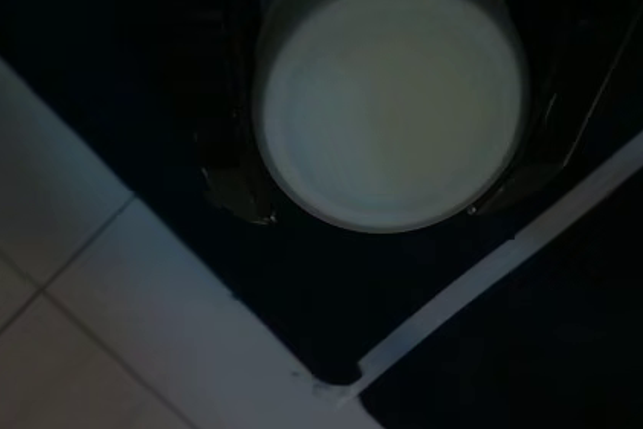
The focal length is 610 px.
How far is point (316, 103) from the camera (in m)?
0.074
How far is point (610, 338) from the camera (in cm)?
79.7
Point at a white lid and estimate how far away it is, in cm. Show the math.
Position in the image: (391, 99)
Edge pixels: (261, 107), (521, 107)
Span in the image = 521 - 261 = 260 px
Actual span: about 3.2 cm
Depth = focal length * actual span / span in the image = 610 * 3.2 / 260 = 7.5 cm
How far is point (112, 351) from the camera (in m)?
0.843
